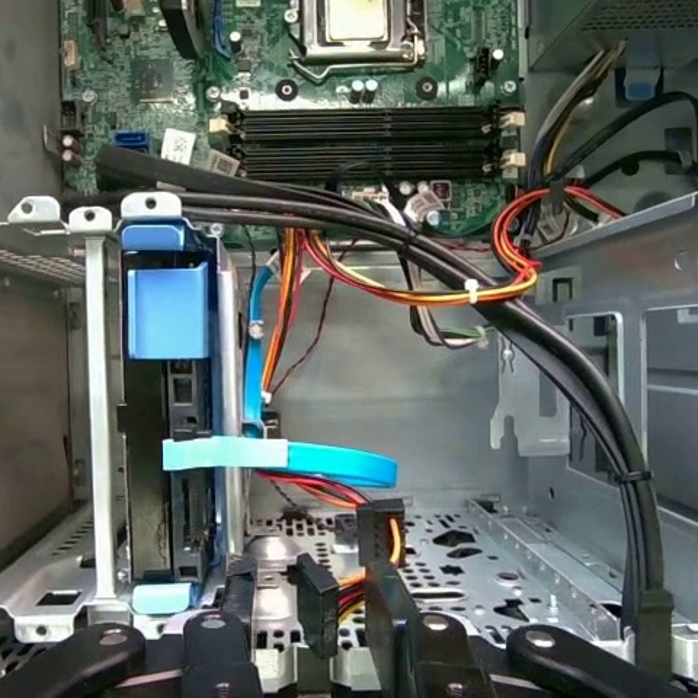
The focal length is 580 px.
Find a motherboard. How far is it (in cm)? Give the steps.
Location: (371, 98)
Opposite edges: (61, 118), (521, 118)
Apparent span = 521 − 61 = 460 px
Actual span ≈ 23.7 cm
Distance = focal length × actual span ÷ apparent span = 580 × 23.7 ÷ 460 = 29.9 cm
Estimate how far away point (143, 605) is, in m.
0.163
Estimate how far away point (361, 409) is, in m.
0.325
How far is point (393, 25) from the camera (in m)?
0.301
